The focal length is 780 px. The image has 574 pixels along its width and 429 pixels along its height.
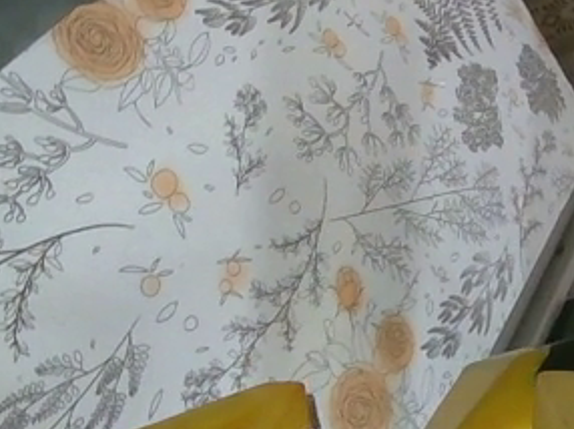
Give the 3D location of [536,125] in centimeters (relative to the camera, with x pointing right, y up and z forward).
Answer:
(17.9, 6.3, 54.1)

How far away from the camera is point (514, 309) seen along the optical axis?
1.544 ft

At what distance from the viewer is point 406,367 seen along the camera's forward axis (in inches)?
15.75

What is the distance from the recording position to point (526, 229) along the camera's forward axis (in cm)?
50.1

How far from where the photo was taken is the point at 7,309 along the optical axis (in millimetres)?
284

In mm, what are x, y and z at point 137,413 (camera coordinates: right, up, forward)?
(-53, -72, 304)

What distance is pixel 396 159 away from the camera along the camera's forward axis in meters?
0.43

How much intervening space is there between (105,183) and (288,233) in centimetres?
9.1

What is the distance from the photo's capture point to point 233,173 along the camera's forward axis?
0.36 m

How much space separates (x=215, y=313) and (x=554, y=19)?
43.7cm

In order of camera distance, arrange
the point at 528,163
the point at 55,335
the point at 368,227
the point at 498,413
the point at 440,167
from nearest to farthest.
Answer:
the point at 498,413
the point at 55,335
the point at 368,227
the point at 440,167
the point at 528,163

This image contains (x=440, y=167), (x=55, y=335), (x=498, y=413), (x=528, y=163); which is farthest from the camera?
(x=528, y=163)

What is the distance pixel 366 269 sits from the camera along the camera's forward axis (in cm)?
39.7

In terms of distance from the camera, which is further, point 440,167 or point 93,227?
point 440,167

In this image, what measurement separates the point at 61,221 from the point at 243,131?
0.322 ft

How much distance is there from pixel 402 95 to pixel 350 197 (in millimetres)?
84

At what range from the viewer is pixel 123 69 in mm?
332

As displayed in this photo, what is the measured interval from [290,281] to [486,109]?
0.22 meters

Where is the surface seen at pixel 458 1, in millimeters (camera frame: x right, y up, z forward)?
(117, 146, 514)

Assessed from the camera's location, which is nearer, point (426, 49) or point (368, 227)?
point (368, 227)

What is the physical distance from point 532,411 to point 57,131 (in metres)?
0.25

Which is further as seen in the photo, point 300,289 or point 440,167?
point 440,167

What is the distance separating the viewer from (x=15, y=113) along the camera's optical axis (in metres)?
0.30
